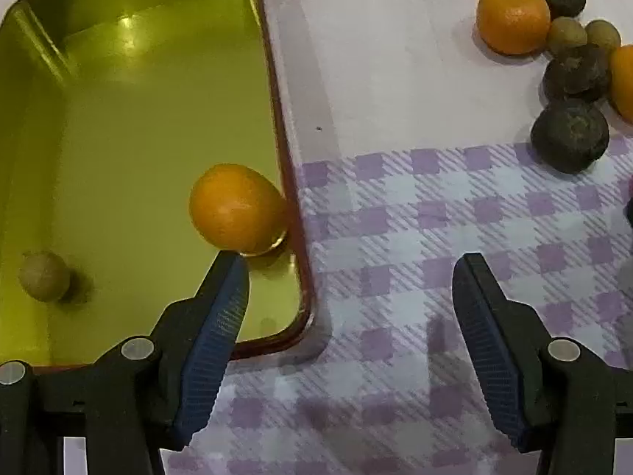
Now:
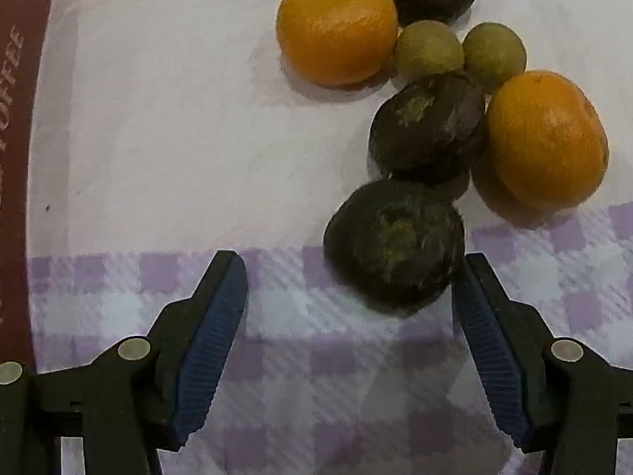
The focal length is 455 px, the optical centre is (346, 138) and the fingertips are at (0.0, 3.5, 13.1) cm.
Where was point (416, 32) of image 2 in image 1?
[560, 23]
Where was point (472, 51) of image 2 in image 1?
[592, 35]
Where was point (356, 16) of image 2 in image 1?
[532, 11]
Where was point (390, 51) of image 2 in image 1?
[546, 34]
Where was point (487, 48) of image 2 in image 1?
[600, 34]
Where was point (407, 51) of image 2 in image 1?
[557, 35]
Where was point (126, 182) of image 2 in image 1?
[385, 110]
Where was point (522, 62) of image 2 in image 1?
[619, 42]
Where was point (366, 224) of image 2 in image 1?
[559, 119]
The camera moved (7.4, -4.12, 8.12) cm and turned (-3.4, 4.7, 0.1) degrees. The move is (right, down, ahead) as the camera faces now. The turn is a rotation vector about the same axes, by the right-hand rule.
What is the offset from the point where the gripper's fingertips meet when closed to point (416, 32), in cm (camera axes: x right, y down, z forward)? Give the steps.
Same point in image 1: (560, 23)
Lens distortion: too large to triangulate
Estimated depth ≈ 14.7 cm
Right of the camera = (x − centre x) × depth / focal length = (416 − 346) × 14.7 / 455 = 2.3 cm
Down from the camera = (y − centre y) × depth / focal length = (32 − 138) × 14.7 / 455 = -3.4 cm
From the fingertips = (right, down, depth) − fingertips = (2.3, -3.4, 14.7) − (0.0, 3.5, 13.1) = (2.3, -6.9, 1.6) cm
Between the fingers? no
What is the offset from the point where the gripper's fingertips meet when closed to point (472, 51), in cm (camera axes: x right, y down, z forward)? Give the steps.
Same point in image 1: (592, 35)
Lens distortion: too large to triangulate
Estimated depth ≈ 14.5 cm
Right of the camera ≈ 4.2 cm
Down from the camera ≈ -2.9 cm
From the fingertips = (right, down, depth) − fingertips = (4.2, -2.9, 14.5) − (0.0, 3.5, 13.1) = (4.2, -6.4, 1.4) cm
Between the fingers? no
